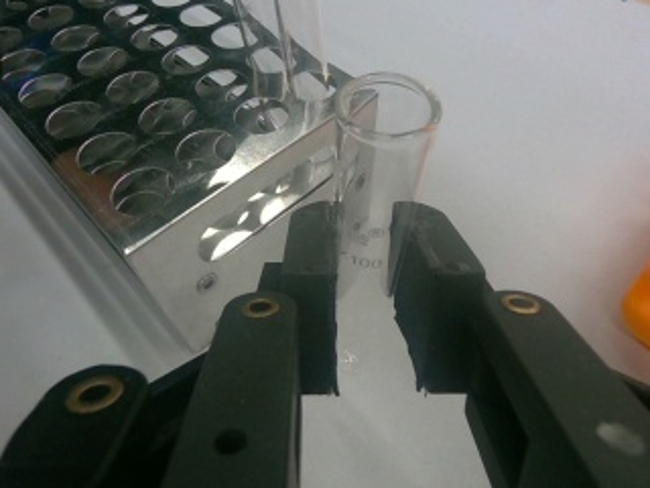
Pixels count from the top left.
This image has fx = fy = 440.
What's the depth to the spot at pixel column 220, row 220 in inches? about 5.8 in
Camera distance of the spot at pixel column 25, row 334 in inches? about 7.4 in
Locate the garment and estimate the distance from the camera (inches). not in frame
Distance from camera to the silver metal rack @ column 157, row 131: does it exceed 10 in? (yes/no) no
